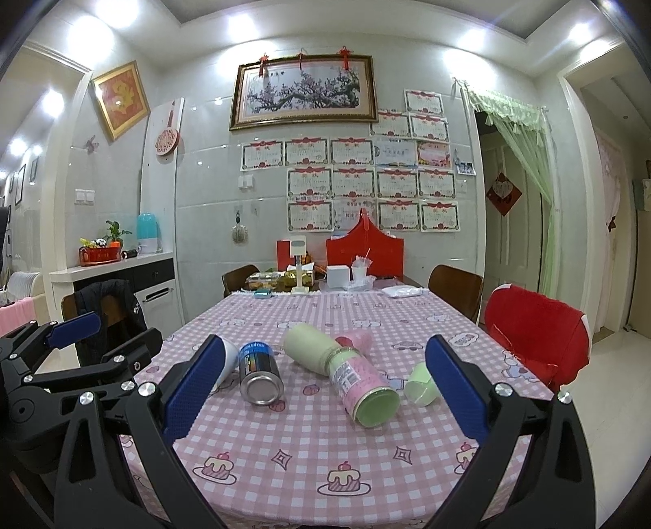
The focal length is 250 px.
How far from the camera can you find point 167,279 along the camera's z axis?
146.8 centimetres

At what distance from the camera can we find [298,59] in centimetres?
131.1

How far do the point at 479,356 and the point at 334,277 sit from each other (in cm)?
75.4

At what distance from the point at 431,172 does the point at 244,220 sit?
1226 mm

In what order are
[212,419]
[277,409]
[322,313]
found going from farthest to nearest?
[322,313]
[277,409]
[212,419]

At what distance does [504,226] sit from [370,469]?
2.467 m

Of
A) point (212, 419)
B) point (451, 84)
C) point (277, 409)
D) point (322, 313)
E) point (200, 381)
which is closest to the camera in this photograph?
point (200, 381)

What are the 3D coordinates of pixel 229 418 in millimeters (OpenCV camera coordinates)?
(-137, 220, 298)

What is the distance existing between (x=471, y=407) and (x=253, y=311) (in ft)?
2.550

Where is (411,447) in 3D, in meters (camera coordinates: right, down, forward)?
(0.108, 0.223, 0.237)

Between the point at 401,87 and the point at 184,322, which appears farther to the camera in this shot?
the point at 184,322

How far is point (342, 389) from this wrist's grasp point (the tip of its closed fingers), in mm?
229

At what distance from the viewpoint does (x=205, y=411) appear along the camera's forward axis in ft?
0.995

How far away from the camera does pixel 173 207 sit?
4.899 ft

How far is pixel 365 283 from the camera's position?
102.7 cm

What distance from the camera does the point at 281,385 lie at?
33.7 cm

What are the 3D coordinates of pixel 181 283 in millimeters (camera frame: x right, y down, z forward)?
(-1012, 126, 1583)

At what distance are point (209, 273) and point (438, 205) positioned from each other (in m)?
1.548

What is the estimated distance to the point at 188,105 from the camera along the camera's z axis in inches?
55.19

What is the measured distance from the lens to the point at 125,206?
52.27 inches

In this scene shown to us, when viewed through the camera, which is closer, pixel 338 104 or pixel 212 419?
pixel 212 419

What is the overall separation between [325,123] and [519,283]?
2131mm

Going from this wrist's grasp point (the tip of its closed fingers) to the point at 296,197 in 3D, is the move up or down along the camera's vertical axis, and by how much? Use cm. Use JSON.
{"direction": "up", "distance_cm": 44.8}

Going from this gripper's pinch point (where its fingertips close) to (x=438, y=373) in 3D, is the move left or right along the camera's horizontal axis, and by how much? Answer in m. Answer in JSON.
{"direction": "right", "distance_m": 0.049}

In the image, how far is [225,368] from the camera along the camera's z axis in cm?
37.8

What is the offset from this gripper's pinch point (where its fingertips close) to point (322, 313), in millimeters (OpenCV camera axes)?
(-4, 110, 643)

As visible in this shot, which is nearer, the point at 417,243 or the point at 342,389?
the point at 342,389
